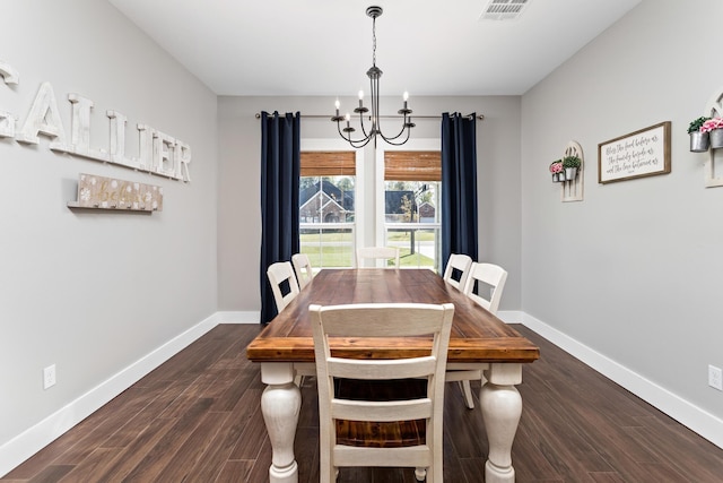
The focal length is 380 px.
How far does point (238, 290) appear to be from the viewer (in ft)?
14.9

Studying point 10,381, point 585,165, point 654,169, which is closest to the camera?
point 10,381

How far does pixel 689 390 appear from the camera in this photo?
226cm

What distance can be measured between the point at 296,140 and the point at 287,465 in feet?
11.6

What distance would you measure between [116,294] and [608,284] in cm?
367

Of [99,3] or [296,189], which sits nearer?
[99,3]

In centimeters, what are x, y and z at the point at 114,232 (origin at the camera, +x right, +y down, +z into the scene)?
(-171, -6, 266)

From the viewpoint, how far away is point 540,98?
4.09 meters

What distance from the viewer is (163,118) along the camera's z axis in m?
3.31

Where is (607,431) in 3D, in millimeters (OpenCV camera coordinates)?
(1391, 1074, 2174)

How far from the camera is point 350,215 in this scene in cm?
462

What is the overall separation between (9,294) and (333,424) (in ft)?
5.78

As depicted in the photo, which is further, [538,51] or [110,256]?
[538,51]

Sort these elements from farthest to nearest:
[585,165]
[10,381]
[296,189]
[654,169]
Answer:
[296,189]
[585,165]
[654,169]
[10,381]

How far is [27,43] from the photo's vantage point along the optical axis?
197 centimetres

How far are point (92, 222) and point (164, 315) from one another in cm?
117

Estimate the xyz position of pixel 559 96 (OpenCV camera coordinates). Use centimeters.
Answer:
(191, -139, 371)

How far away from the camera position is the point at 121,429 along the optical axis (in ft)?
7.27

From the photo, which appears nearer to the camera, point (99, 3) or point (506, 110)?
point (99, 3)

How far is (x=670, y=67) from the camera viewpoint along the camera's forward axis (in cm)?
239

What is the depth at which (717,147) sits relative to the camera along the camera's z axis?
196 centimetres

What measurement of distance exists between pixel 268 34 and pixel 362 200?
205 centimetres

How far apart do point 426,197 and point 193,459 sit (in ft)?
11.7
